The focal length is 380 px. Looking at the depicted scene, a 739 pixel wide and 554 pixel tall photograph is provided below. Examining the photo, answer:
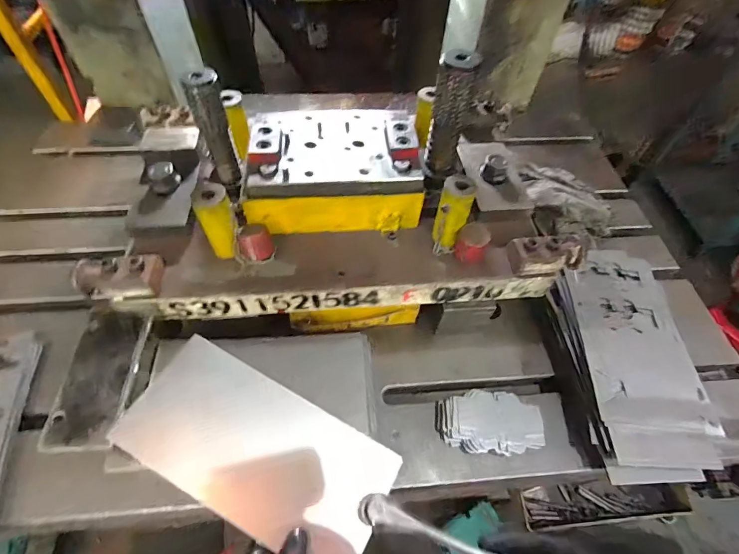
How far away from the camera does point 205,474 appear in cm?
34.4

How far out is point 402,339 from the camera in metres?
0.60

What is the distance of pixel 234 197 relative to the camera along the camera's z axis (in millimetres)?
498

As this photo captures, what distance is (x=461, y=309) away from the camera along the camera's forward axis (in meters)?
0.54

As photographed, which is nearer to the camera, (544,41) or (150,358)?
(150,358)

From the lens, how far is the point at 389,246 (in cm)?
52.6

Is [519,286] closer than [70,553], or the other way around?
[519,286]

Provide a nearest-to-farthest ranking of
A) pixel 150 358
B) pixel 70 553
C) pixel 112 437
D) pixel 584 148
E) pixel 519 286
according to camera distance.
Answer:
pixel 112 437
pixel 150 358
pixel 519 286
pixel 584 148
pixel 70 553

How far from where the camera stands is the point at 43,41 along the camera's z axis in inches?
35.53

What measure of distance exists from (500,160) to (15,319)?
2.677 ft

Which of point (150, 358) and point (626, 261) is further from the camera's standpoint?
point (626, 261)

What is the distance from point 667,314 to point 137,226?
2.472 feet

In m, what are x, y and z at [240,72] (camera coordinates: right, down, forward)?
(-0.530, -0.842, 1.579)

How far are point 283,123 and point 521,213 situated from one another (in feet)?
1.21

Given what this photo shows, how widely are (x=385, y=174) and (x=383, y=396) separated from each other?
11.83 inches

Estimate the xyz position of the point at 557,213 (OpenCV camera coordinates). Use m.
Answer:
(0.349, -0.118, 0.711)

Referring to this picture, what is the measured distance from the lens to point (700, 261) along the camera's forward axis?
2262 millimetres

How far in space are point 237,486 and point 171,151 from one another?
487 mm

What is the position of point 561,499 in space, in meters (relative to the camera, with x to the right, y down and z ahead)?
(0.357, 0.415, 0.715)

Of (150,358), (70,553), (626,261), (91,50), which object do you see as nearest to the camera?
(150,358)

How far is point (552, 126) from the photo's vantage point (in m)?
1.18

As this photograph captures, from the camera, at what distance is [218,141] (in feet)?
1.58
